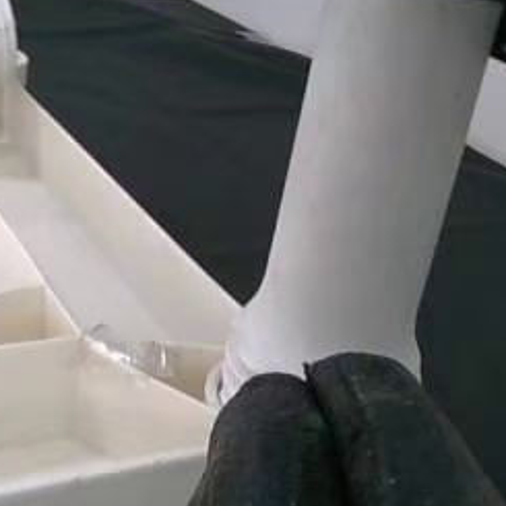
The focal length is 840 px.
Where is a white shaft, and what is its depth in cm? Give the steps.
Pixel: (387, 224)
Opposite edges: (286, 185), (441, 220)
Apparent size = sqrt((441 - 286)^2 + (220 - 185)^2) = 159 px
Actual size: about 3.4 cm
Distance from the camera = focal length * actual size / apparent size = 840 * 3.4 / 159 = 18.0 cm
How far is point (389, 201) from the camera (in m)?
0.168
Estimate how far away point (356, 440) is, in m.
0.075
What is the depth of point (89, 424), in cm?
21.7
